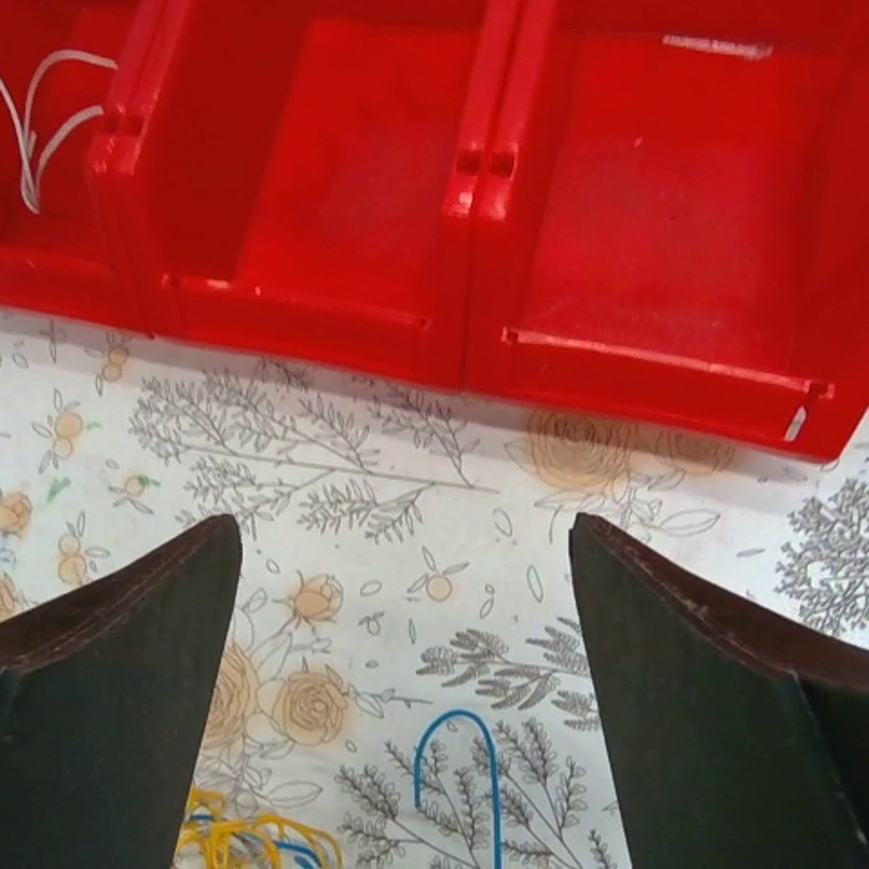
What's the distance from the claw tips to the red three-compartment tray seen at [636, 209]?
18.8 cm.

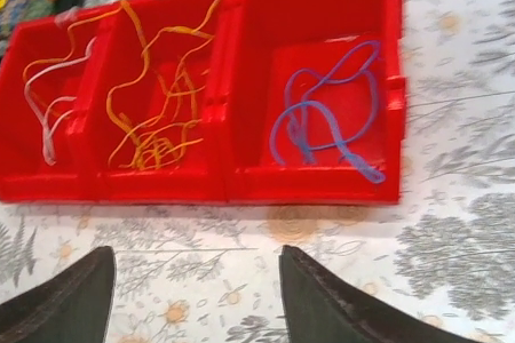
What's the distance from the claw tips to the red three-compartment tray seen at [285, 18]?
29.8 cm.

